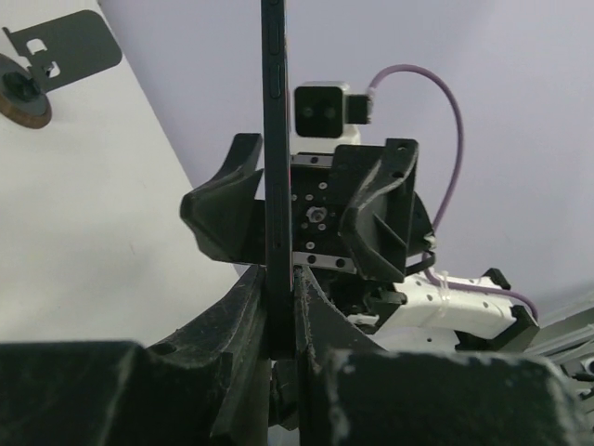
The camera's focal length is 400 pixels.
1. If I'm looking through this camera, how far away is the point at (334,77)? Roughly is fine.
It's roughly 810 millimeters from the lens.
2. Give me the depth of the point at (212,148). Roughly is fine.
Around 846 millimeters.
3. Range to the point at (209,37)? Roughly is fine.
Close to 813 millimeters.
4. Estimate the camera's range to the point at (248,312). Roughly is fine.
It's roughly 96 millimeters from the lens.
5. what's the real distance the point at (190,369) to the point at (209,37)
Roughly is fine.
They're about 876 millimeters apart.
